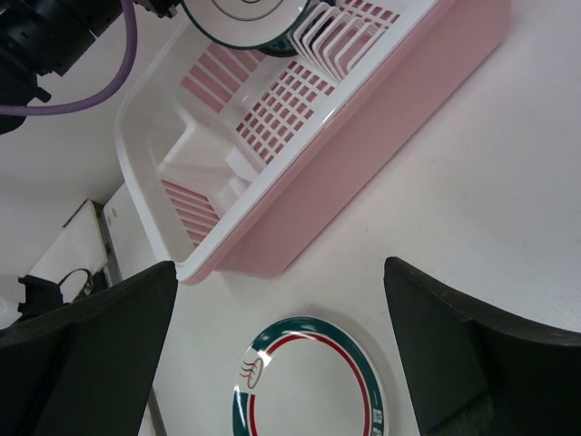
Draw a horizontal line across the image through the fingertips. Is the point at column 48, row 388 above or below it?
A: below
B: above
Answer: A
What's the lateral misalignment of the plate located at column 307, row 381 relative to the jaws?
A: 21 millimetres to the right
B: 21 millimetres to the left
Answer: A
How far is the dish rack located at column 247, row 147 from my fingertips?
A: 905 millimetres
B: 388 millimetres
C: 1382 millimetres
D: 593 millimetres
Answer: B
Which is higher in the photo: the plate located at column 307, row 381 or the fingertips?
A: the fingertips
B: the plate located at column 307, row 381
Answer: A
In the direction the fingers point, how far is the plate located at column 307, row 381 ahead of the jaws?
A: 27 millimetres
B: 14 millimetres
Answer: A
